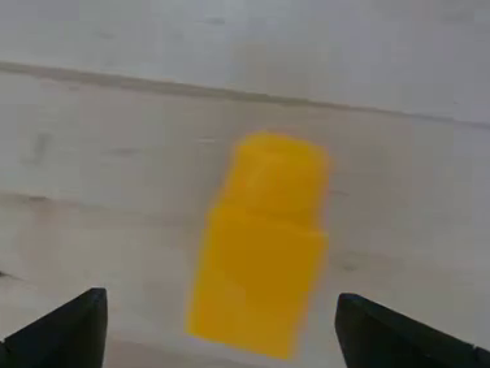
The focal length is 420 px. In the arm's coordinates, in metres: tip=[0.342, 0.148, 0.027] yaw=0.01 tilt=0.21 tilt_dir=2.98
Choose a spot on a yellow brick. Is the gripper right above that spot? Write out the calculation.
Yellow brick: at (261, 245)
Where the gripper would land: (227, 296)
Error right in the picture ≈ 0.008 m
Error up in the picture ≈ 0.015 m
Picture right, in the arm's axes = (cos(yaw), sin(yaw)) = (cos(0.01), sin(0.01)) = (1.000, 0.010)
Picture up, in the arm's axes = (-sin(yaw), cos(yaw)) = (-0.010, 1.000)
Move = error right × picture right + error up × picture up = 0.008 × (1.000, 0.010) + 0.015 × (-0.010, 1.000) = (0.008, 0.015) m
Target = tip + move = (0.342, 0.148) + (0.008, 0.015) = (0.350, 0.163) m
Length of the move = √(0.008² + 0.015²) = 0.017 m
Lined up (within 0.02 m)? 0.017 < 0.02, so yes
